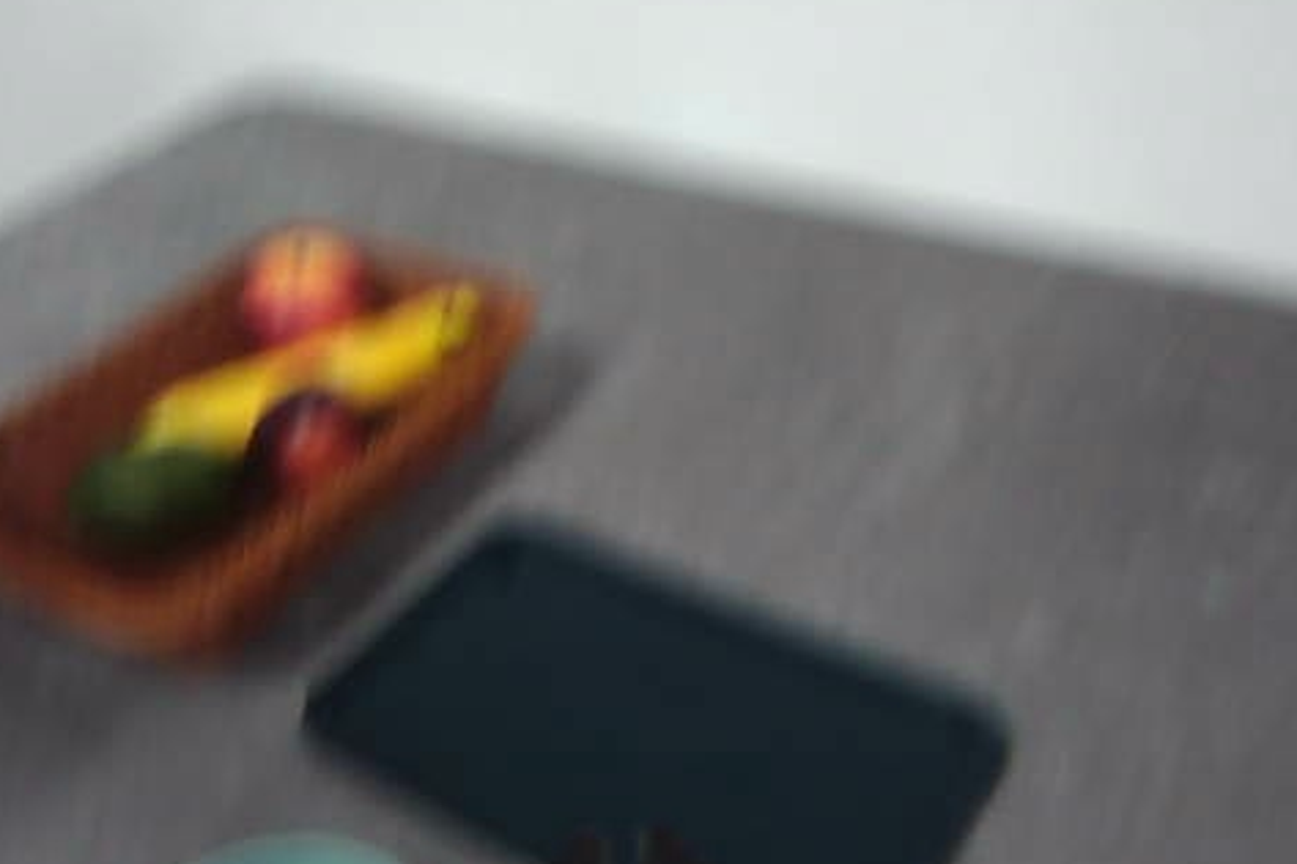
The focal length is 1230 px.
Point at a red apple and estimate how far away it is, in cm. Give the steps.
Position in the image: (305, 286)
Edge pixels: (241, 302), (360, 260)
Size in pixels = √((360 − 241)² + (302 − 260)²) = 126 px
Actual size ≈ 7.1 cm
Distance from the camera = focal length × actual size ÷ size in pixels = 1230 × 7.1 ÷ 126 = 69.3 cm
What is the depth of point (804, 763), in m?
0.51
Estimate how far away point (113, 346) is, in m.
0.67
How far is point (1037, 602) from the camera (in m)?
0.57
